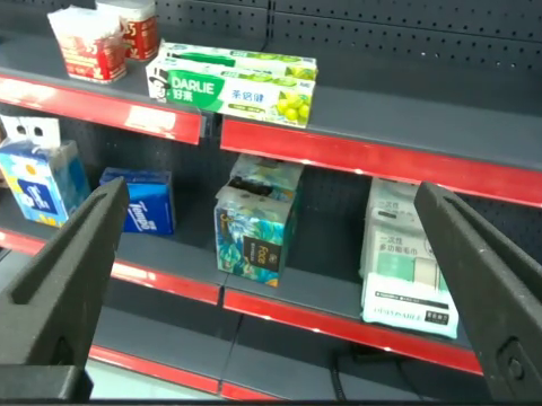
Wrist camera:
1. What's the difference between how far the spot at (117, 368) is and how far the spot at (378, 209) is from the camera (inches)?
I'd say 11.9 inches.
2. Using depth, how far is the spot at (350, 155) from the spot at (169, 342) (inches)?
Around 32.4 inches.
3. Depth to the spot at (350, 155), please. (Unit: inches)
19.0 inches or so.
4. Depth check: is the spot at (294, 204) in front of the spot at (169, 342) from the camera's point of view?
Yes.
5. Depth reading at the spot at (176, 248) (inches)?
Around 32.9 inches.
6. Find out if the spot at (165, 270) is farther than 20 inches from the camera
Yes.
